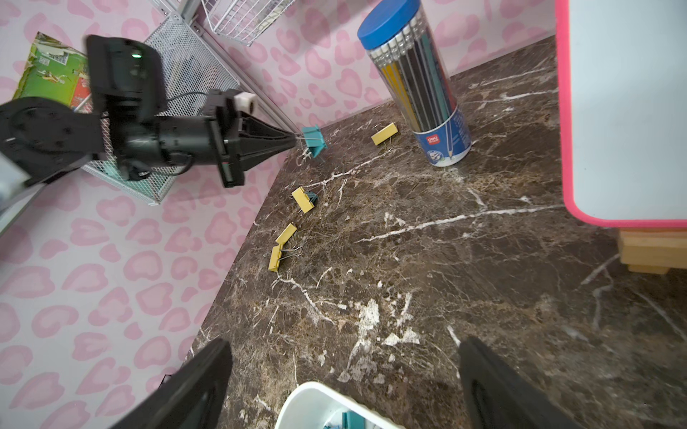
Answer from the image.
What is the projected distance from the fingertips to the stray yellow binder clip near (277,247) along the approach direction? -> The approach-axis offset between the TCP and the stray yellow binder clip near (277,247) is 14.5 inches.
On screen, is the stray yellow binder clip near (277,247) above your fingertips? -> Yes.
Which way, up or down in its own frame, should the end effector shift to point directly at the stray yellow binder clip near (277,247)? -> To aim directly at the stray yellow binder clip near (277,247), the end effector must shift, in its own frame, down.
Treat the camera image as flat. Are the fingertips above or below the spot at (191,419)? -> In the camera image, the fingertips are above the spot at (191,419).
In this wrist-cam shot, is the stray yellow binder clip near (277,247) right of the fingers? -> No.
